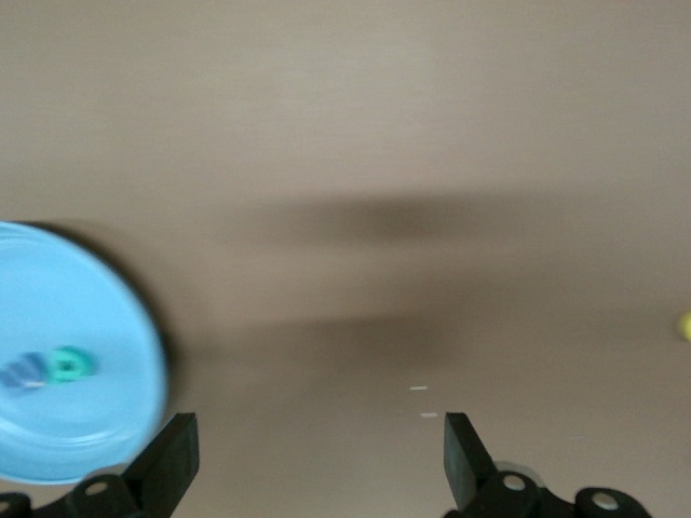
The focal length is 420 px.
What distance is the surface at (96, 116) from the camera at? The depth is 25.8cm.
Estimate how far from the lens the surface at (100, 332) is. About 29.2cm from the camera.
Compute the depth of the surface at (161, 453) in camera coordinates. Looks like 12.1cm.
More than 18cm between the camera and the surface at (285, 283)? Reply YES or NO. YES
